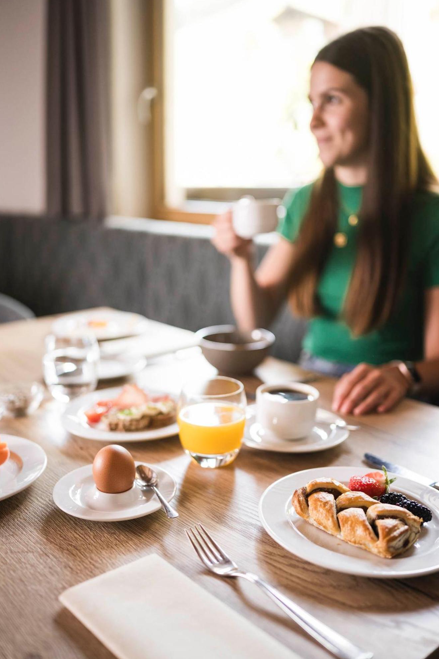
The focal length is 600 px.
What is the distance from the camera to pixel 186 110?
11.2 ft

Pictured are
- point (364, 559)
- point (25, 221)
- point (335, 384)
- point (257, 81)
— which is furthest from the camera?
point (25, 221)

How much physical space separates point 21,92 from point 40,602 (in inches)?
156

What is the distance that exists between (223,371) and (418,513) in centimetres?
70

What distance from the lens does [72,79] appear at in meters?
3.30

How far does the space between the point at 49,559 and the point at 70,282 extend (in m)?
2.81

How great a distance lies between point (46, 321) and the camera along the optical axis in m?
1.92

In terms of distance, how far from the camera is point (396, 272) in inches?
64.8

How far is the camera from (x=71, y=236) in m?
3.34

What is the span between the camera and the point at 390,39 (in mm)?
1576

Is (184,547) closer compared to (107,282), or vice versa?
(184,547)

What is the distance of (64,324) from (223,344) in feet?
2.13

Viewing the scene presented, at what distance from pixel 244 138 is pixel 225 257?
1.00m

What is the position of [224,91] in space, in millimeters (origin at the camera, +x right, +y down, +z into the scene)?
(28, -1272, 3222)

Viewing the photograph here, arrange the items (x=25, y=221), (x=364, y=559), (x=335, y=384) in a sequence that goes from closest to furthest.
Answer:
(x=364, y=559) → (x=335, y=384) → (x=25, y=221)

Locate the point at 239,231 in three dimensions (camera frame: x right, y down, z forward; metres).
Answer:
(0.05, -0.25, 1.56)

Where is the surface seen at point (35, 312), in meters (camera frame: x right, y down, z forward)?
(-1.12, -0.11, 3.67)

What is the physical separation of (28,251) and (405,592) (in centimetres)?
335

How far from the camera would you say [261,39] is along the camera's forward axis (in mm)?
2969

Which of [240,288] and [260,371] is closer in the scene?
[260,371]

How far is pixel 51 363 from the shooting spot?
1222mm

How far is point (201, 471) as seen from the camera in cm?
93

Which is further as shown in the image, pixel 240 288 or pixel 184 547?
pixel 240 288
